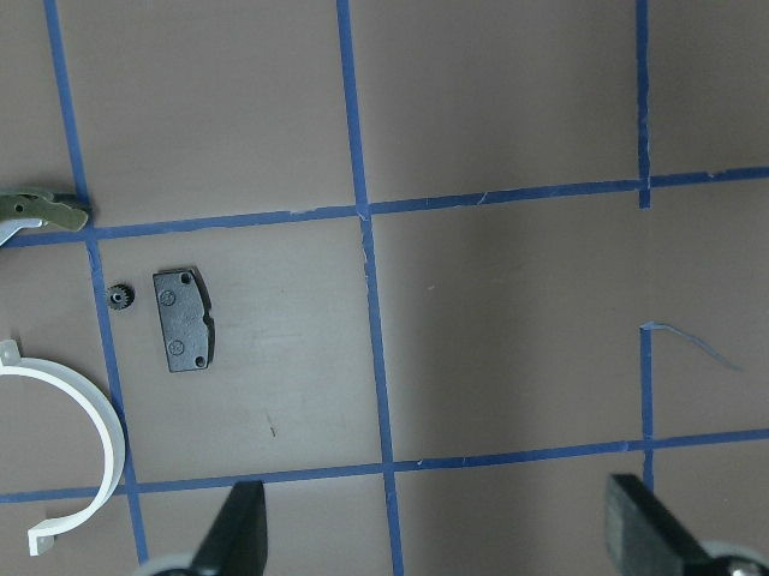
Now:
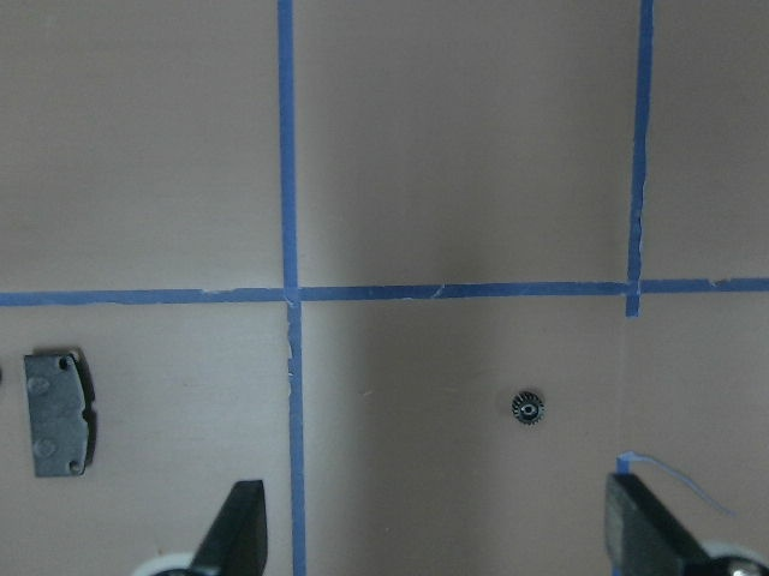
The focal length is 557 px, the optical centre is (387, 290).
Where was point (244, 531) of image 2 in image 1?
on the gripper
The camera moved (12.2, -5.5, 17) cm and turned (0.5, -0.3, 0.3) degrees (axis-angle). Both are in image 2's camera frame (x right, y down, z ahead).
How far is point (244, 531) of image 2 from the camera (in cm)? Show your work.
Same point in image 1: it moves with the camera, so can't triangulate
Estimated depth ≈ 12.4 cm
